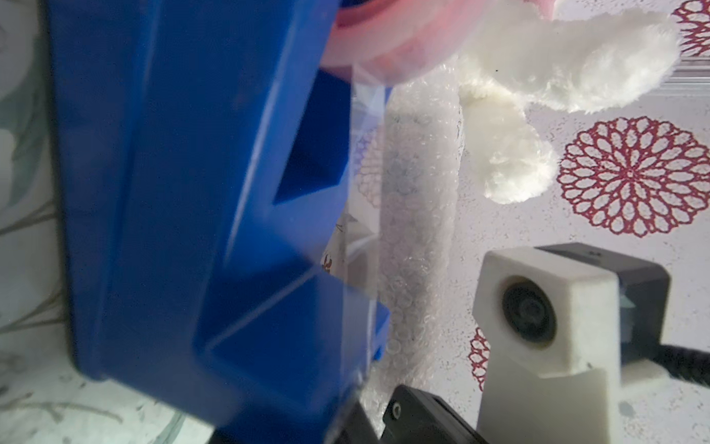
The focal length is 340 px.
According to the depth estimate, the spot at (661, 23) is 271 mm from the camera.
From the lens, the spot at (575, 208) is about 726 mm away.
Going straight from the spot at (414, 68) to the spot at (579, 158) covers 787 mm.
